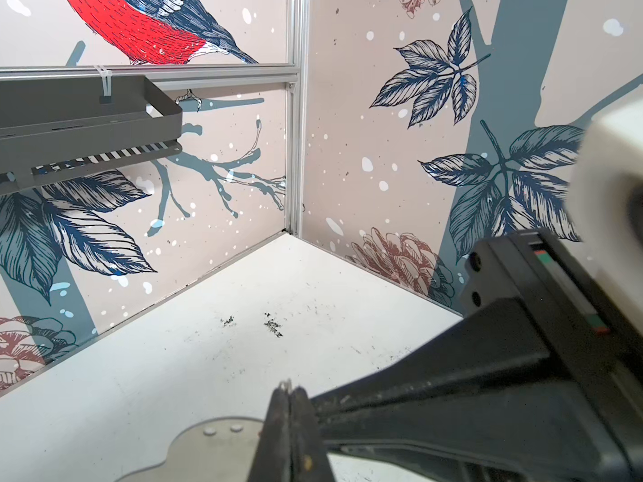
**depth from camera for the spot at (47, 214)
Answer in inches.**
Somewhere near 17.4 inches.

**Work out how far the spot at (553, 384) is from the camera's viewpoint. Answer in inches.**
About 3.6 inches.

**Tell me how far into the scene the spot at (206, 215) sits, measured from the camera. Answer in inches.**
About 27.4 inches.

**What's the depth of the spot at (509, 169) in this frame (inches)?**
Roughly 22.7 inches from the viewpoint.

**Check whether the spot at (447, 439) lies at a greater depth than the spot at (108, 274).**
Nope

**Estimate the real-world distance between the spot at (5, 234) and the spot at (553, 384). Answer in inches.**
I get 24.6 inches.

